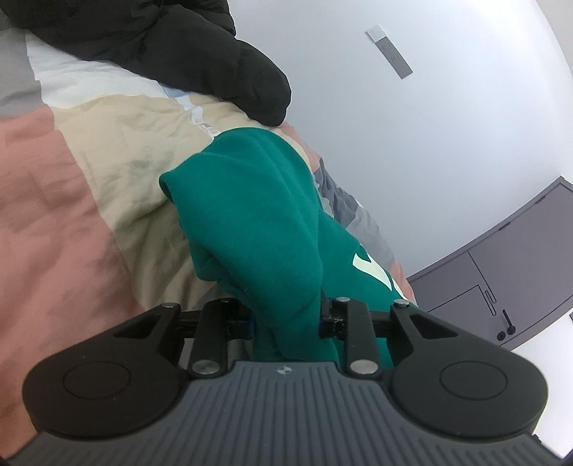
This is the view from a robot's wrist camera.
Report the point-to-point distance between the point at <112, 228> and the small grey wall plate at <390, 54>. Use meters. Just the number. 1.77
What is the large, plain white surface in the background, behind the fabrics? Wall
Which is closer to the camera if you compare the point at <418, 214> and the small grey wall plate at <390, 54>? small grey wall plate at <390, 54>
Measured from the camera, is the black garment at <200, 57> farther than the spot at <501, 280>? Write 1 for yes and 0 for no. 0
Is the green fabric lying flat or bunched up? The green fabric is bunched up.
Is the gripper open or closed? The gripper is closed around some bunched cloth.
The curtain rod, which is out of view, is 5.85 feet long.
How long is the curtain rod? The curtain rod is 5.85 feet long.
